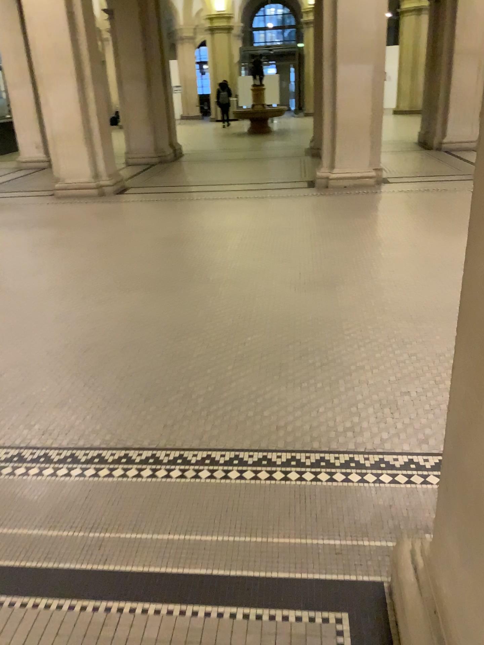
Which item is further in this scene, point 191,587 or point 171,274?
point 171,274

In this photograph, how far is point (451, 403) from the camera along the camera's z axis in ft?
4.61

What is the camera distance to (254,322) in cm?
370

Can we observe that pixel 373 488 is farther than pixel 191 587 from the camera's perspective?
Yes

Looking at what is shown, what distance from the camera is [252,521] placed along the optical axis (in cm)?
200

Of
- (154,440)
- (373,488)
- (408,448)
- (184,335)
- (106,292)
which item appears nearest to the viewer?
(373,488)

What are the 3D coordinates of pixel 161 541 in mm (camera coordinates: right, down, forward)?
(-287, 815, 1933)

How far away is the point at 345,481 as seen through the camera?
218 centimetres

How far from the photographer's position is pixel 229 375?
3.05 meters

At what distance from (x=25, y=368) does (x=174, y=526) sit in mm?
1698

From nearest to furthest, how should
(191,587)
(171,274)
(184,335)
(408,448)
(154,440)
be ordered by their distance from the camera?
(191,587) < (408,448) < (154,440) < (184,335) < (171,274)

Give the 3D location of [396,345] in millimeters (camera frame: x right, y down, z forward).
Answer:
(946, 182, 3277)

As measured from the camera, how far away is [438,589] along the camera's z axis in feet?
4.32

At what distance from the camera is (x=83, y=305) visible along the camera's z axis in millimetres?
4176

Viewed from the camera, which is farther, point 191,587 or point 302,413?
point 302,413

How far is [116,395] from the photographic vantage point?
2902 millimetres

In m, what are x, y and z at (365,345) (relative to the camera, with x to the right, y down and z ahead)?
(0.77, 0.18, 3.30)

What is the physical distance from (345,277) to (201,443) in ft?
7.81

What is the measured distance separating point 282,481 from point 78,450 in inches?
37.4

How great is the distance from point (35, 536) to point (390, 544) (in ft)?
4.18

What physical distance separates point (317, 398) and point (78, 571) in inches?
55.6

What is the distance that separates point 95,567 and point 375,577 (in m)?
0.94

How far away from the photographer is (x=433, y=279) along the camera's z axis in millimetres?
4266
